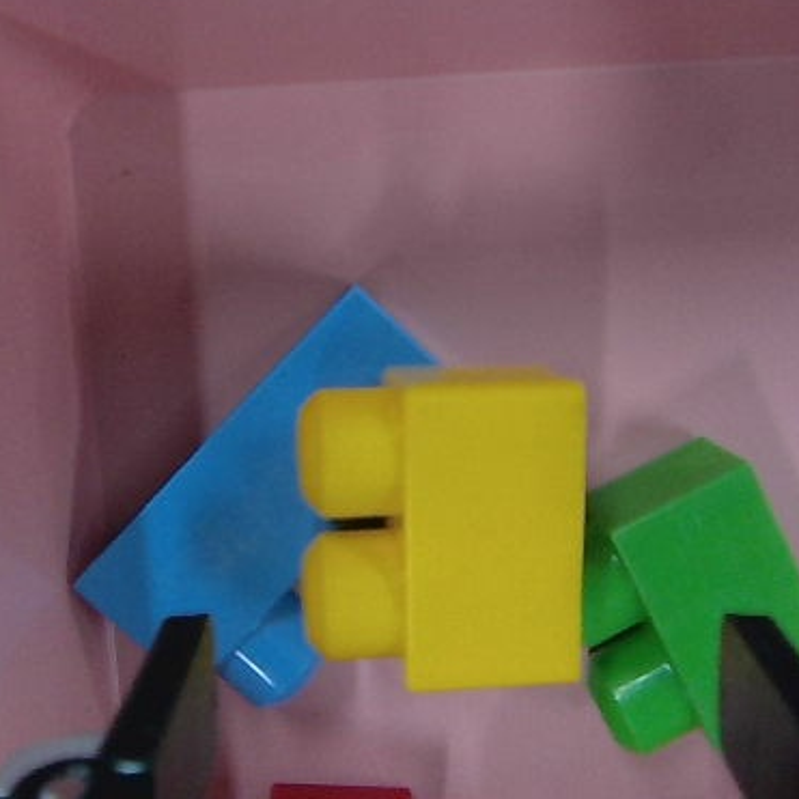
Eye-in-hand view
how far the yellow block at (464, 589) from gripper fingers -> The gap from the gripper tips to the yellow block at (464, 589) is around 2.0 centimetres.
